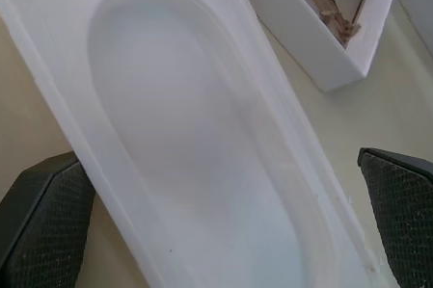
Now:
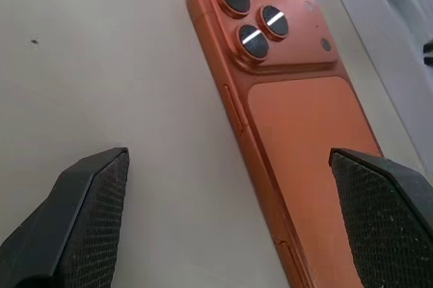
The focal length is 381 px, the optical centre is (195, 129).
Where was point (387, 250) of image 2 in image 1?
on the gripper
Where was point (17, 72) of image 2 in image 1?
out of view
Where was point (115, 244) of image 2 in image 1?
on the gripper
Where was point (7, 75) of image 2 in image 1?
out of view
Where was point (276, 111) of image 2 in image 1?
out of view
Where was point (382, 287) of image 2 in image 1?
on the gripper
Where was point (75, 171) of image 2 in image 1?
on the gripper
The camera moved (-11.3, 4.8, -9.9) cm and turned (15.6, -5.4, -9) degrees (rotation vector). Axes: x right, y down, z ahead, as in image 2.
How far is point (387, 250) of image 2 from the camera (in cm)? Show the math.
Match in image 1: it moves with the camera, so can't triangulate
Depth ~ 7.2 cm
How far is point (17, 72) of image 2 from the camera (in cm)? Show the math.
Match in image 1: out of view, so can't triangulate
Depth ~ 10.1 cm
